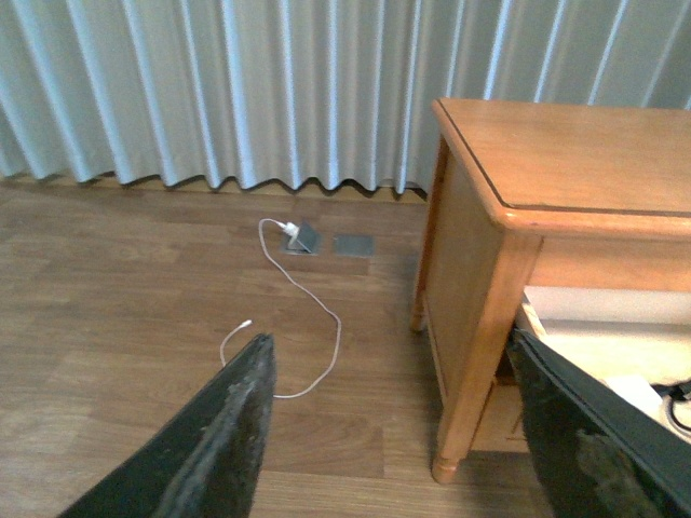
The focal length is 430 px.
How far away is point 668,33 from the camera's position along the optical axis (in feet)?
3.906

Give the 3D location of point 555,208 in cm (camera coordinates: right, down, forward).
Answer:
(18.9, -5.1, 38.6)

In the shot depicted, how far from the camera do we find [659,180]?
1.464 ft

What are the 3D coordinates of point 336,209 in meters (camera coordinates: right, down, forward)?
(-0.031, -0.194, 1.518)

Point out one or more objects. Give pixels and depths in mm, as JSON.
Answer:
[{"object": "wooden floor", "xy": [131, 302], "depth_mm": 1064}]

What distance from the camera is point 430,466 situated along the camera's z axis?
0.720 metres

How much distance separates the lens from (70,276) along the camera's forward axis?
1146mm

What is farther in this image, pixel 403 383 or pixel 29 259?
pixel 29 259

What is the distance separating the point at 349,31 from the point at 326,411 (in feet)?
3.630

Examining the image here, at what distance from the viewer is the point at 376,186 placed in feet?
5.260

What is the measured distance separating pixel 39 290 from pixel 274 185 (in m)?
0.853

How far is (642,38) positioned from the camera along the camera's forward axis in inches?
47.70

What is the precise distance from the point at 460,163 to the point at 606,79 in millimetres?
1100

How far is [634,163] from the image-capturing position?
488 millimetres

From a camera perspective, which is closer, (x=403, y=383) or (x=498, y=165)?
(x=498, y=165)

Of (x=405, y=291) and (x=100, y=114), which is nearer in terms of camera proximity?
(x=405, y=291)

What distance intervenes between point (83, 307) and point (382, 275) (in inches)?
29.94

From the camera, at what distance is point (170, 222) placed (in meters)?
1.404
